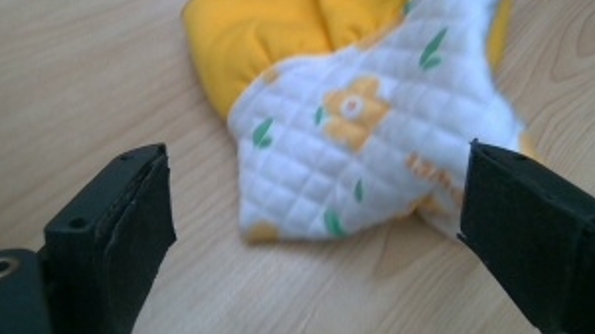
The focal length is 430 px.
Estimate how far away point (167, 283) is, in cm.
17.4
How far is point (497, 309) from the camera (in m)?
0.17
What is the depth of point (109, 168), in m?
0.09
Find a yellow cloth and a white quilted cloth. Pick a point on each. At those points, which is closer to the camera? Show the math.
Yellow cloth: pixel (295, 6), depth ≈ 21.5 cm
White quilted cloth: pixel (358, 121), depth ≈ 16.8 cm
Depths: 16.8 < 21.5
Closer: white quilted cloth
